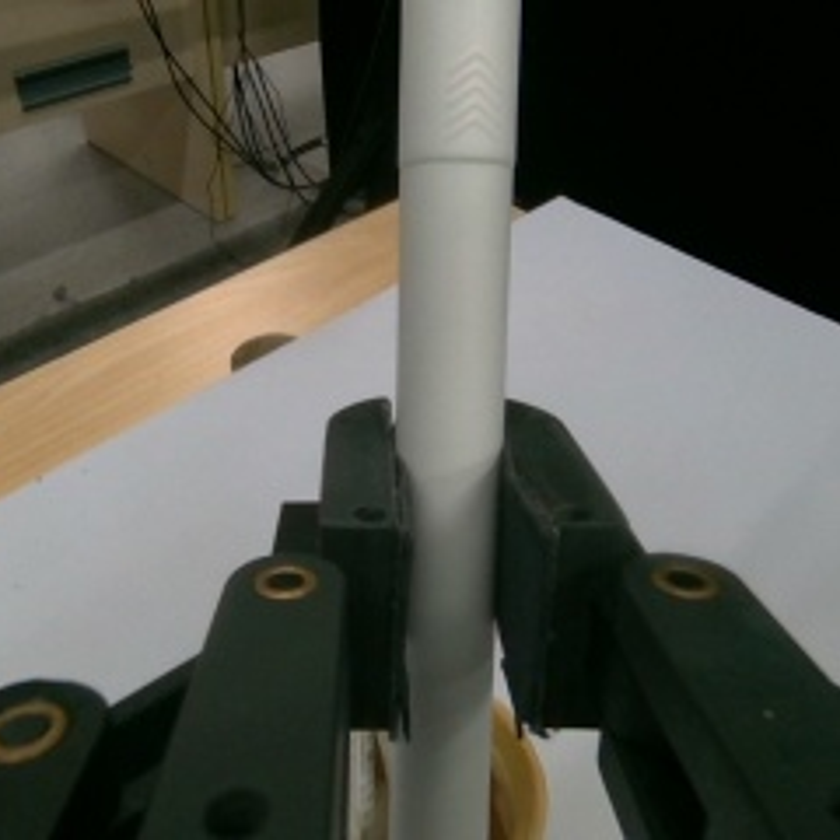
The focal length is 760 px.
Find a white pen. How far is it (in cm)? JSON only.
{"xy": [453, 351], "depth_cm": 8.8}
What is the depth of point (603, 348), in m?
0.42
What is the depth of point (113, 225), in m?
1.68
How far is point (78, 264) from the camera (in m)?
1.57
